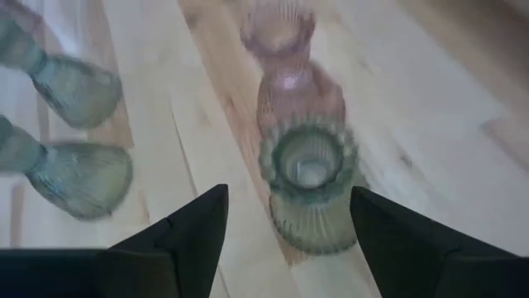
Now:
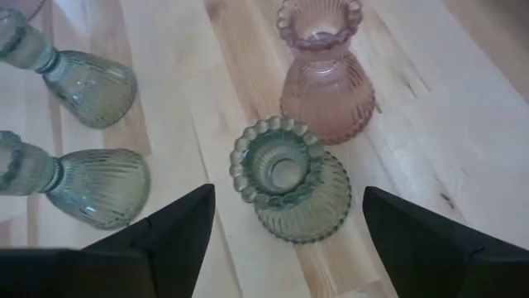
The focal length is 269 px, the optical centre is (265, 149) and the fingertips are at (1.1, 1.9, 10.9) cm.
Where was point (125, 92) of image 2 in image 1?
[110, 95]
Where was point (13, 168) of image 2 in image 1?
out of view
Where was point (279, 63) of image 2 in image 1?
[253, 63]
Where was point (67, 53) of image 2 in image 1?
[56, 58]
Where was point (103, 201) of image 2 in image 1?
[85, 190]
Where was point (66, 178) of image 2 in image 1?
[50, 166]
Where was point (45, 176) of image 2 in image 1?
[28, 159]
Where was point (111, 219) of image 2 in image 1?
[91, 209]
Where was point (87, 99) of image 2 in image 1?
[74, 101]
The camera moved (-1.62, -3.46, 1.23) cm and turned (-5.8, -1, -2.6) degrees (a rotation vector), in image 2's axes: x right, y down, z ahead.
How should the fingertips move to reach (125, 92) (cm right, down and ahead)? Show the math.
Match in image 1: (110, 95)
Lens distortion: small
Without the rotation = (110, 95) rotated by (5.8, 1, 2.6) degrees = (115, 60)
Parallax in y = 60 - 92 = -32 px
Pixels from centre = 60 - 149 = -89 px
Depth = (focal length · move down - pixels from centre · move ahead) / parallax = (269 · (-3.46) - (-89) · 1.23) / (-32) = (-930.74 - (-109.47)) / (-32) = -821.27 / (-32) = 25.7 cm
Right of the camera = (x - centre x) · depth / focal length = (125 - 265) · 25.7 / 269 = -13.4 cm
Down from the camera = (y - centre y) · depth / focal length = (92 - 149) · 25.7 / 269 = -5.4 cm
Offset = (right, down, depth) - fingertips = (-13.4, -5.4, 25.7) - (1.1, 1.9, 10.9) = (-14.5, -7.3, 14.8) cm
If I closed now, would that point be between the fingertips? no
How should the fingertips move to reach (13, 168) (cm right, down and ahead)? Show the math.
Match in image 1: out of view, so can't triangulate
Estimated depth ≈ 15.2 cm
Right of the camera ≈ -14.4 cm
Down from the camera ≈ 1.1 cm
Offset = (right, down, depth) - fingertips = (-14.4, 1.1, 15.2) - (1.1, 1.9, 10.9) = (-15.5, -0.8, 4.3) cm
If I closed now, would that point be between the fingertips? no
